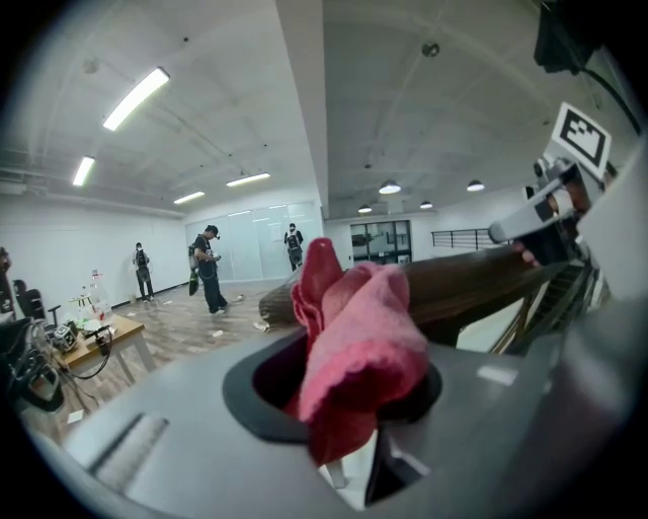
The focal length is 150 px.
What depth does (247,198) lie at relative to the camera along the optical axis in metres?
4.569

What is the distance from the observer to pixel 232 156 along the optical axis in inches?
131.90

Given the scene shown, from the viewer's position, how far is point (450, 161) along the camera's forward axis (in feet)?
13.051

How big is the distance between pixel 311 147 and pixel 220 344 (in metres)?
2.535

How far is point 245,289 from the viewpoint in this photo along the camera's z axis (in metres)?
3.708

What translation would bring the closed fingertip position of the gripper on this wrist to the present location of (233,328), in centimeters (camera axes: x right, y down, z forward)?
(-126.2, 101.7, 165.9)

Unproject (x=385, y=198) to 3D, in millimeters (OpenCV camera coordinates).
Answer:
(2575, -2258, 6004)

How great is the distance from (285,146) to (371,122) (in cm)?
220.0

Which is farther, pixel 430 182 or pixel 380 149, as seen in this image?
pixel 430 182

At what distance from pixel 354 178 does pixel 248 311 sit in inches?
221.42

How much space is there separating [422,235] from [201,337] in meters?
9.542

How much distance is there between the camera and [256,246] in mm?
4621

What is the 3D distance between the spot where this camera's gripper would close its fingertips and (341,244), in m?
7.632

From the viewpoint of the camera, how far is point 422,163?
441.6 cm

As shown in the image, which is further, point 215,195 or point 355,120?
point 215,195

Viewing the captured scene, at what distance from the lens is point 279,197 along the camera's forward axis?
4.594m

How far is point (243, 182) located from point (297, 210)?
6.905 feet

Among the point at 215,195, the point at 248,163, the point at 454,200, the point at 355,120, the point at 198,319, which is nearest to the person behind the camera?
the point at 198,319

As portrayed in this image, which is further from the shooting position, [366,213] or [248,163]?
[366,213]

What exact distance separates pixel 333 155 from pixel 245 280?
15.856 ft

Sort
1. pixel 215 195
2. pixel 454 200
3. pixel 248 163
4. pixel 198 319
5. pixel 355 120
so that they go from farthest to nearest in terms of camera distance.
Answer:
pixel 454 200 > pixel 215 195 > pixel 248 163 > pixel 355 120 > pixel 198 319

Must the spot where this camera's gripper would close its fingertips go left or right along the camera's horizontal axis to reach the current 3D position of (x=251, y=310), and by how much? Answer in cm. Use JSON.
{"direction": "left", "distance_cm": 126.5}

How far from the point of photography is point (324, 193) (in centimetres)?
329.9

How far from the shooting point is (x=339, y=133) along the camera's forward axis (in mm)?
3146

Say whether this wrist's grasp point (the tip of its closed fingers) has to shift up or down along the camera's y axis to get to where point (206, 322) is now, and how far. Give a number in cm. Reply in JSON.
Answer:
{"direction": "down", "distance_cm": 108.0}

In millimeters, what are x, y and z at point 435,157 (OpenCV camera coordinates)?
(3737, -3149, 3934)

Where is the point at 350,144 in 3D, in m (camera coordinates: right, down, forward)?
(0.712, -2.905, 3.598)
